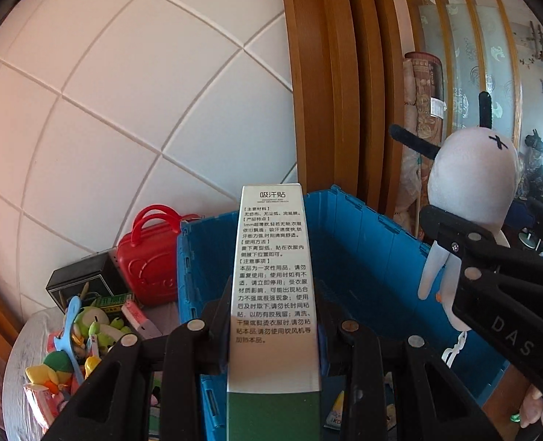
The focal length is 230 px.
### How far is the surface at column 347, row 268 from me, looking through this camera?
54.9 centimetres

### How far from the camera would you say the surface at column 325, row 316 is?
8.5 centimetres

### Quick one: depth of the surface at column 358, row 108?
63.0 centimetres

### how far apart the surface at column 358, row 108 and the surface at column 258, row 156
37.2 centimetres

